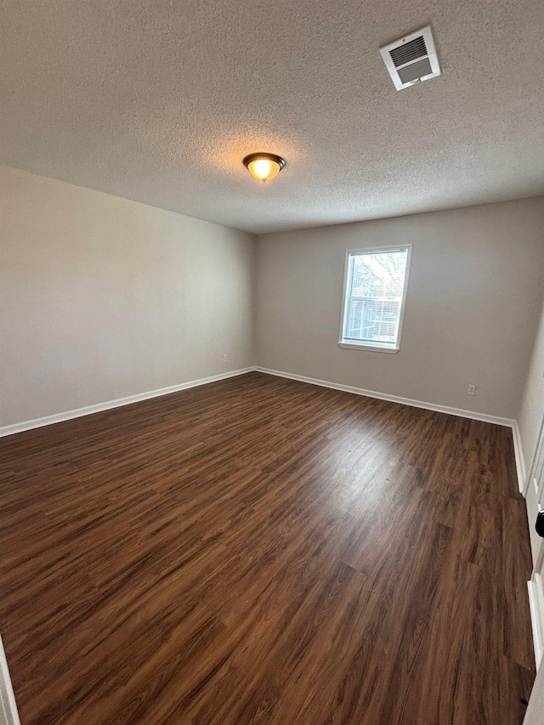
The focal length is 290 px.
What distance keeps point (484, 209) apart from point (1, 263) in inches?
204

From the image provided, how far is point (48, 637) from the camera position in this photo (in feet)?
3.95

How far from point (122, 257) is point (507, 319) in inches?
184

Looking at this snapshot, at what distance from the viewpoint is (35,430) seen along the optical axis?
10.1 feet

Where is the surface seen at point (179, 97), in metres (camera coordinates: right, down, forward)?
(-0.53, -1.54, 1.68)

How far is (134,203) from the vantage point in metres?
3.65

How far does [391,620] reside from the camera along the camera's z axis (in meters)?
1.31

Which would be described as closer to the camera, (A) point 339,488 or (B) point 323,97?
(B) point 323,97

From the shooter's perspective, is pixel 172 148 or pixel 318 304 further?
pixel 318 304

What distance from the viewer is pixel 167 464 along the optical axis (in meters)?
2.51

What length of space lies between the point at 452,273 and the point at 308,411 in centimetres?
252

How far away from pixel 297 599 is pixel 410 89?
8.86 feet

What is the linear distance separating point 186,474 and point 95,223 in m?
3.03

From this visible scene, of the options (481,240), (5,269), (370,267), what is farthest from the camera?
(370,267)

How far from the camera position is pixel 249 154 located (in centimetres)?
231

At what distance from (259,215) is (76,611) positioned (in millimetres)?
4321

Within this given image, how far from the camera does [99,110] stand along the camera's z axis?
182 cm

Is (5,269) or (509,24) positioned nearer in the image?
(509,24)

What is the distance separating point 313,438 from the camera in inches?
120

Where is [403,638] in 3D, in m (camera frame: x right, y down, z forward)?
(0.56, 1.18, 1.24)

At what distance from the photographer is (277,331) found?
545cm

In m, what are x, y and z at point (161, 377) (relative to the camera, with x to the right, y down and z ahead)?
(-1.65, 0.23, 4.34)

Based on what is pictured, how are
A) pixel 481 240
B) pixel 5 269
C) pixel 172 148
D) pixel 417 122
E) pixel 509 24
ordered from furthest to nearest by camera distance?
pixel 481 240 → pixel 5 269 → pixel 172 148 → pixel 417 122 → pixel 509 24
